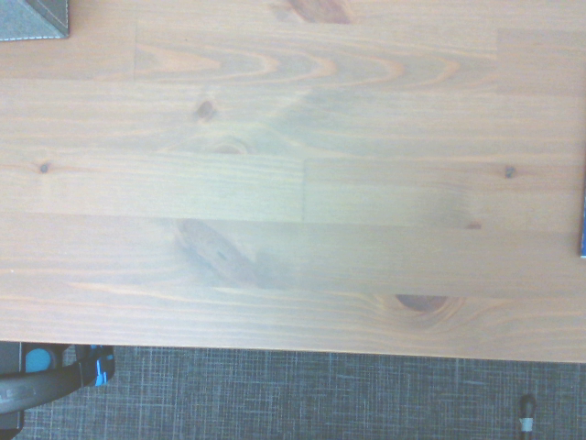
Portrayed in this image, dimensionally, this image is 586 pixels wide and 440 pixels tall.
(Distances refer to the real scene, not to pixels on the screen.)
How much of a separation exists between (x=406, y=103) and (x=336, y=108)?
46 millimetres

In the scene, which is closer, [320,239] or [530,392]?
[320,239]

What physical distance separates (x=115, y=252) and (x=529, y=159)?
28.0 cm

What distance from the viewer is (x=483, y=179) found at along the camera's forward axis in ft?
1.21

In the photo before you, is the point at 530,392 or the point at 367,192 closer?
the point at 367,192

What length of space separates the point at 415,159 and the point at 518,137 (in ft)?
0.23

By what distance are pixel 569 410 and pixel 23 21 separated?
1.16m

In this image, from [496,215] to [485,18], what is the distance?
0.13 metres

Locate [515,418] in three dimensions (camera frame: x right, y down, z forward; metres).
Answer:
(0.434, 0.400, 1.101)

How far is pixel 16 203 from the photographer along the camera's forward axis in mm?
372

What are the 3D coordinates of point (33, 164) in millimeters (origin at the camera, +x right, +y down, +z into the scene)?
(-174, -34, 373)

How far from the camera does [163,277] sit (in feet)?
1.21

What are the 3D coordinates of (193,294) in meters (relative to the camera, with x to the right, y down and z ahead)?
(-0.067, 0.053, 0.369)

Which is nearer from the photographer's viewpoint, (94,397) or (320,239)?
(320,239)

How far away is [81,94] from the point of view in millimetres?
375

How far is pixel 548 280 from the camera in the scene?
0.37 m

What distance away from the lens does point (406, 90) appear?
37.2 centimetres

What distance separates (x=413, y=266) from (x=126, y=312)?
192 mm

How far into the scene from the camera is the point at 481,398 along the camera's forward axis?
1.10 m

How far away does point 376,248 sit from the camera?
0.37 m

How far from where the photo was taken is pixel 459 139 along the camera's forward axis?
37.0cm
